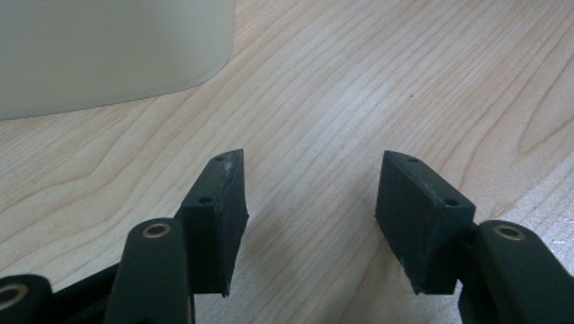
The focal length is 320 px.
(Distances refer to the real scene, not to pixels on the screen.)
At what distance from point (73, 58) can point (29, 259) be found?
0.265 ft

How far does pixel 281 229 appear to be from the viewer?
0.11 meters

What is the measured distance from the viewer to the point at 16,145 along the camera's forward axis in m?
0.15

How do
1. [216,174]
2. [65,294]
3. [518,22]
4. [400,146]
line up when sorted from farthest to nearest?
[518,22], [400,146], [216,174], [65,294]

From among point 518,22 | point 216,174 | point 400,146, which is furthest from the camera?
point 518,22

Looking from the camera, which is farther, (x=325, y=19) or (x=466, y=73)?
(x=325, y=19)

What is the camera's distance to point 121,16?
0.11m

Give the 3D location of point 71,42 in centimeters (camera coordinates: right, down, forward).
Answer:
(-8.4, -4.6, 12.1)

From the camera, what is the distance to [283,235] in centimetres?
11.0

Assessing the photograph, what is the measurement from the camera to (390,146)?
0.399 ft

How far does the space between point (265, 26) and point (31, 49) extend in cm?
10.2

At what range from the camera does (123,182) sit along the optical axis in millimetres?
128

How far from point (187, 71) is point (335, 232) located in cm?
9.5

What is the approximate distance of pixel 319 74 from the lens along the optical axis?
0.14 meters

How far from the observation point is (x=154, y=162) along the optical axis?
13.1cm

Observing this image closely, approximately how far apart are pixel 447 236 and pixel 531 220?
0.06 m

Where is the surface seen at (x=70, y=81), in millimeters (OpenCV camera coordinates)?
(-95, -35, 137)

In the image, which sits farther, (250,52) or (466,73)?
(250,52)

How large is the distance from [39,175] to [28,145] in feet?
0.07

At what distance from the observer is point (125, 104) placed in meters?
0.15

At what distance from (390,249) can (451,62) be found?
8.8 cm

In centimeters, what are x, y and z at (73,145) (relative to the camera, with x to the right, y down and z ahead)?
(-9.7, -0.8, 14.1)

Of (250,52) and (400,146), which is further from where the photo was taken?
(250,52)
